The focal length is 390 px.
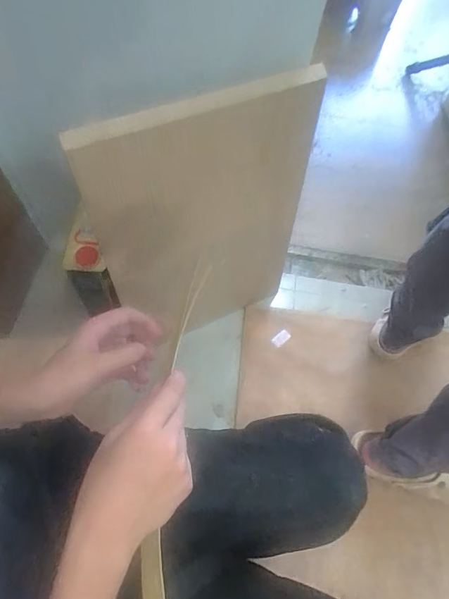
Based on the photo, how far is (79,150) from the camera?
46.7 cm

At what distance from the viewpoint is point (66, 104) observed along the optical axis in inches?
28.56

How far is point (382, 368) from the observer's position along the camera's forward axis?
36.27 inches

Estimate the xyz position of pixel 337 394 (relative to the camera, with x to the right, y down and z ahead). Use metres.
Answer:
(0.255, 0.216, 0.890)

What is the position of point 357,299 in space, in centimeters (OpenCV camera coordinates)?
(34.9, 0.1, 102.8)

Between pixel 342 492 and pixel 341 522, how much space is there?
0.036 m

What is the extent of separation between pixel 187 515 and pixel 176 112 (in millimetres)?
455

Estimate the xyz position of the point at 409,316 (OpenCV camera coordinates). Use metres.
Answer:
(0.365, 0.033, 0.773)

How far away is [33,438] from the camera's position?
0.466 m

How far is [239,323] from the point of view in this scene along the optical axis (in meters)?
0.944

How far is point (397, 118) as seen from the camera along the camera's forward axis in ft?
4.654

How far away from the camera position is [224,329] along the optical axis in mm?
933

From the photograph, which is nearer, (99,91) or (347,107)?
(99,91)

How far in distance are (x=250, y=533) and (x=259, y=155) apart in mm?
525

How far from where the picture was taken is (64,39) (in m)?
0.575

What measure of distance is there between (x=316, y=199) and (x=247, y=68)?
1.846 feet

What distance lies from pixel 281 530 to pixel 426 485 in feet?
1.743

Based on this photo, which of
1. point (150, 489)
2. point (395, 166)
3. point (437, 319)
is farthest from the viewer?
point (395, 166)

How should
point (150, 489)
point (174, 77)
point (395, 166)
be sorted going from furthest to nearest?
point (395, 166) > point (174, 77) > point (150, 489)

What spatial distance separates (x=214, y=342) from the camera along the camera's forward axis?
92.7cm

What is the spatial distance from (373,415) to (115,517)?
71.4cm

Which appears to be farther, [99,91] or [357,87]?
[357,87]
